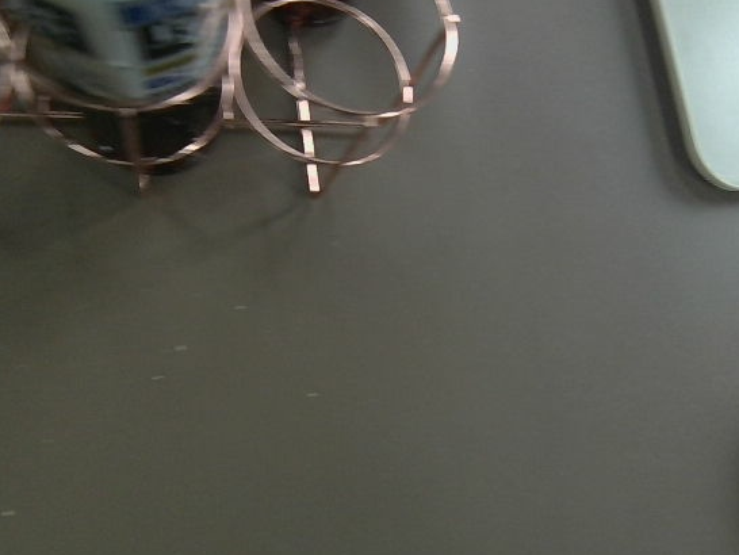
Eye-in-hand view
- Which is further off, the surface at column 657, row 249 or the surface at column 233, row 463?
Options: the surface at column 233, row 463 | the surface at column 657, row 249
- the surface at column 657, row 249
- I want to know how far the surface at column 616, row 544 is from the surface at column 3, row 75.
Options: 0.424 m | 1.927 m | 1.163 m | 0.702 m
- 0.424 m
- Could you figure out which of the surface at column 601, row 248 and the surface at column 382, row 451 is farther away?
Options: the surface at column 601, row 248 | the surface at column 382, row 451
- the surface at column 601, row 248
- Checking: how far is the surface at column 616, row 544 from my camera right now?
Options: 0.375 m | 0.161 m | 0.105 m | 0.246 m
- 0.375 m
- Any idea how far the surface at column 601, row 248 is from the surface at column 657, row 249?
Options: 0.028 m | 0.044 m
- 0.044 m
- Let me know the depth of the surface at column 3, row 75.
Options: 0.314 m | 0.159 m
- 0.314 m
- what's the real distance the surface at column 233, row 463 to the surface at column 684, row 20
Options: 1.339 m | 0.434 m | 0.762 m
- 0.434 m
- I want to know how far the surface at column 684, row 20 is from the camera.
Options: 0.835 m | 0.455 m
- 0.455 m
